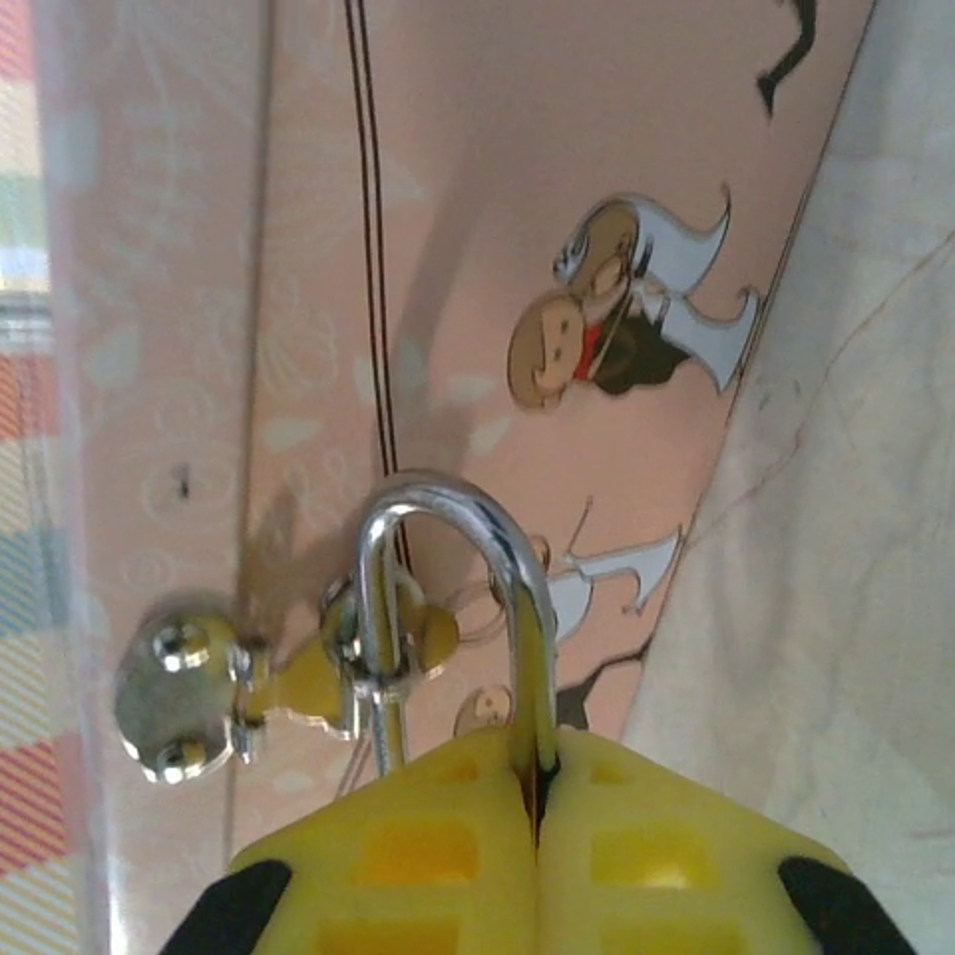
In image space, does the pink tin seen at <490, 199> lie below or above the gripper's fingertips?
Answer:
Above
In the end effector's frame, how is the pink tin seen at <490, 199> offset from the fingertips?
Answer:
Left: 0.2 inches, up: 2.5 inches, forward: 0.6 inches
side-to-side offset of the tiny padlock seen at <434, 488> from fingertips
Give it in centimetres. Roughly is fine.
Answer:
Left: 1 centimetre
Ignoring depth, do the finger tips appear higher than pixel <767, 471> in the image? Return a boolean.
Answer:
False
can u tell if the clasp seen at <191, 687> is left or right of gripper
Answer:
Left
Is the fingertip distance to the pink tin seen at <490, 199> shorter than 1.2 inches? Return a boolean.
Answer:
False
